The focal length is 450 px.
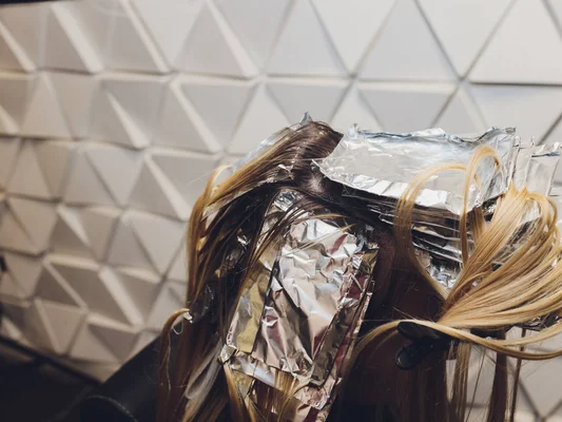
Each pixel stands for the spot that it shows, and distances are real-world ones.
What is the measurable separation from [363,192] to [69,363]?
1220mm

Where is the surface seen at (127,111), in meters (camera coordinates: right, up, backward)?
(-0.36, 0.23, -1.07)

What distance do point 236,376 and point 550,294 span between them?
0.33 meters

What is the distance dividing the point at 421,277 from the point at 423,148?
15 cm

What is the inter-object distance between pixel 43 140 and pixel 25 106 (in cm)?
10

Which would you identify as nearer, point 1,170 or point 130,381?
point 130,381

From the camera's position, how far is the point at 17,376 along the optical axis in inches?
52.8

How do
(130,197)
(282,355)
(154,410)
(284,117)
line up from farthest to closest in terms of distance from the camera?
1. (130,197)
2. (284,117)
3. (154,410)
4. (282,355)

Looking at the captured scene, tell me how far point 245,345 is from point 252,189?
0.60ft

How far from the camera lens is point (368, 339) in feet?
1.63

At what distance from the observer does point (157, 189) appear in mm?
1069

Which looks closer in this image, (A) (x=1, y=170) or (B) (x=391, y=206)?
(B) (x=391, y=206)

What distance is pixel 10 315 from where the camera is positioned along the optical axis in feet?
4.59

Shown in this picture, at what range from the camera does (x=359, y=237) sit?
501 mm

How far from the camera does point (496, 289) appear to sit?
43 centimetres

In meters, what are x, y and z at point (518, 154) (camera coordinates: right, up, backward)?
(0.27, 0.07, -0.52)

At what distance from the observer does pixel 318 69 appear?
88 centimetres

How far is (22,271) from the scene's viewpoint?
1.34m

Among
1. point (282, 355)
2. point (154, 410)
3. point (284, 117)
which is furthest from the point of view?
point (284, 117)

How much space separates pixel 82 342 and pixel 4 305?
0.30 m

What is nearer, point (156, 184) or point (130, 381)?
point (130, 381)

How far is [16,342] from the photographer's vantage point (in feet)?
4.36

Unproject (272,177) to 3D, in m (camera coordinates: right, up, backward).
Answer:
(-0.01, 0.04, -0.54)
